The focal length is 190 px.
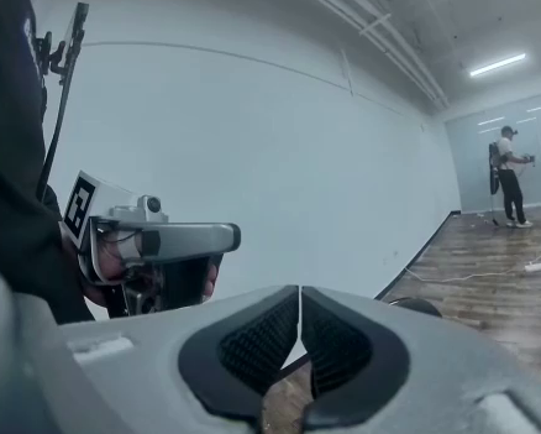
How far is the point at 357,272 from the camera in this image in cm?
141.8

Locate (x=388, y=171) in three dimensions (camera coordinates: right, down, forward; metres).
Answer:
(1.260, -0.472, 1.709)

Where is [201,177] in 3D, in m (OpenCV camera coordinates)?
(-0.342, -0.188, 0.900)

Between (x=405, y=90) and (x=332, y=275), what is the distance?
332.0 centimetres

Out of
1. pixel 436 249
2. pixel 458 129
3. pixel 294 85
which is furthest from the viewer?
pixel 458 129

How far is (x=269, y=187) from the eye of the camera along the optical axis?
106.9cm

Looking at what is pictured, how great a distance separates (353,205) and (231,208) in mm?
978

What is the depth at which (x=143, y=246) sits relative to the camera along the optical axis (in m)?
0.15

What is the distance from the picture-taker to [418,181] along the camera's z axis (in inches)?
83.78

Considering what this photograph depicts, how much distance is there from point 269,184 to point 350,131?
0.96 meters

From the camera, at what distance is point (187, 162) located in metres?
0.86

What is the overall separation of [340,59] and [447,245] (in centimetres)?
289.7

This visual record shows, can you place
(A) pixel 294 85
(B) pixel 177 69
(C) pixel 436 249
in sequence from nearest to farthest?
(B) pixel 177 69, (A) pixel 294 85, (C) pixel 436 249

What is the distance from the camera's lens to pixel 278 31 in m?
1.07

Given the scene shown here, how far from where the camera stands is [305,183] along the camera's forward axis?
1184 millimetres

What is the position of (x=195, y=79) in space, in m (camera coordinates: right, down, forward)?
(-0.438, -0.728, 0.845)

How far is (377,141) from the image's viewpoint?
163.9 centimetres

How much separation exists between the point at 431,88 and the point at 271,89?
3.27 meters

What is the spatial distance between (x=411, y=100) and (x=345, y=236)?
3.08m

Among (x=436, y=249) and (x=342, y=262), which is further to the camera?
(x=436, y=249)

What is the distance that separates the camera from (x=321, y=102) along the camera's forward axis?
1.27 metres

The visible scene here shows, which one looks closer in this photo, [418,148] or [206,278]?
[206,278]

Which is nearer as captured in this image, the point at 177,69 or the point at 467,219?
the point at 177,69
